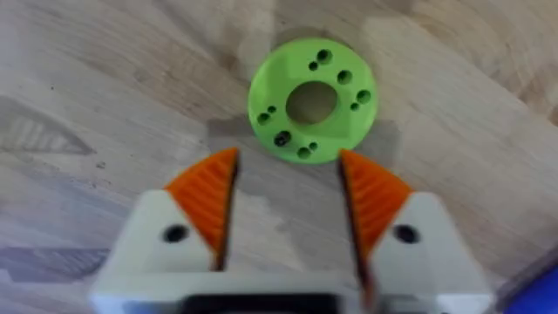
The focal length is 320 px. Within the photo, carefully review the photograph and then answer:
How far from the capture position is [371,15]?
21.5 centimetres

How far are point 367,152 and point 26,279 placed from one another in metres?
0.335

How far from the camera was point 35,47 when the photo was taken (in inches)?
8.39

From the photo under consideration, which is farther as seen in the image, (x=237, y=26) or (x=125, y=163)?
(x=125, y=163)

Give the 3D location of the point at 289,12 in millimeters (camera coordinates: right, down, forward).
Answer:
(4, -93, 212)

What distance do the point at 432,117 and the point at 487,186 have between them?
91 mm

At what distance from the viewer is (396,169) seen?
269mm

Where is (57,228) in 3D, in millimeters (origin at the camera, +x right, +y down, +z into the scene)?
(-196, 67, 277)

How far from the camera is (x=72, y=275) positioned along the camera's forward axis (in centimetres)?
30.0

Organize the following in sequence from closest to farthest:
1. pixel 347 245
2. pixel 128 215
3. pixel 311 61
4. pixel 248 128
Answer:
1. pixel 311 61
2. pixel 248 128
3. pixel 128 215
4. pixel 347 245

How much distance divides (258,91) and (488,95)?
17.7 centimetres

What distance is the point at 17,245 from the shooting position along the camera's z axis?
0.927 ft

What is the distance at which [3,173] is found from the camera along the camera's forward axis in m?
0.252

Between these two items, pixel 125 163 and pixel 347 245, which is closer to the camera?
pixel 125 163

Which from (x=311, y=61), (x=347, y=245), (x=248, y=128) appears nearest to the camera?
(x=311, y=61)

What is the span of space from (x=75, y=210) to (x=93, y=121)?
8.7 cm

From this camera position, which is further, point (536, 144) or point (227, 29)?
point (536, 144)

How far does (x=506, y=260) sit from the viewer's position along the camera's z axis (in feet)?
1.051

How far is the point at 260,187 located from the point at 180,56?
0.394ft

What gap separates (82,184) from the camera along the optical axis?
10.21 inches

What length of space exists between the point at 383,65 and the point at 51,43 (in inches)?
9.00

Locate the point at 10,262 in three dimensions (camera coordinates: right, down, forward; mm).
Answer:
(-248, 100, 290)

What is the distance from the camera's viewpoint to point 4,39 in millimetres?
210
